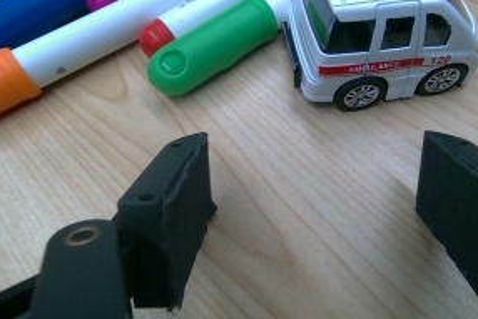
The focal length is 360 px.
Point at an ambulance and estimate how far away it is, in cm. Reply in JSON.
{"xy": [383, 34], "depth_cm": 10.1}
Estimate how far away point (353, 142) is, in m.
0.117
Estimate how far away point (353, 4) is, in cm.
9.5
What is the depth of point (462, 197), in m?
0.072
